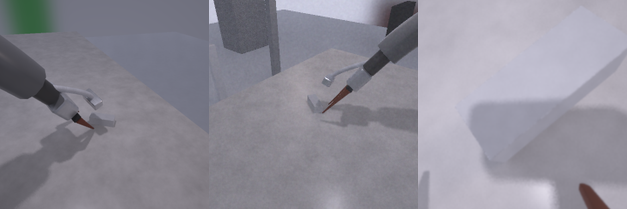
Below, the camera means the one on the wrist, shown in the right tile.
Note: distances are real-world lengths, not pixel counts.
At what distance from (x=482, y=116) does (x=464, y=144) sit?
3.5cm

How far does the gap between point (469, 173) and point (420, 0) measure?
156mm

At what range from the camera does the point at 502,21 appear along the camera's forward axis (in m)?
0.127

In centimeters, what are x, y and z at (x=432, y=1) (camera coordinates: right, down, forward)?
(-7.9, -9.0, 14.7)

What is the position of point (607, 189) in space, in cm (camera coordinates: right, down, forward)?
(3.9, 3.9, 8.4)

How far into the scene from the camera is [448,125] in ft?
0.348

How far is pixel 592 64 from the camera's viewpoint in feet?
0.252

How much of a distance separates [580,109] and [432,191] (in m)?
0.094

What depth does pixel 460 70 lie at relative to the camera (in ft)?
0.389

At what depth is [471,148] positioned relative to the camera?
99 millimetres

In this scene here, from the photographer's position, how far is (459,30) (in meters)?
0.131

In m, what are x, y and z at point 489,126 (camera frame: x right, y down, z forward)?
(-0.014, 0.010, 0.074)

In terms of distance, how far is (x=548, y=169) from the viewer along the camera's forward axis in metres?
0.090

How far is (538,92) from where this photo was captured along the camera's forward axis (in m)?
0.076

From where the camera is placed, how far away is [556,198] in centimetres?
8.5

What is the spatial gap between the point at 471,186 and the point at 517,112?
51mm
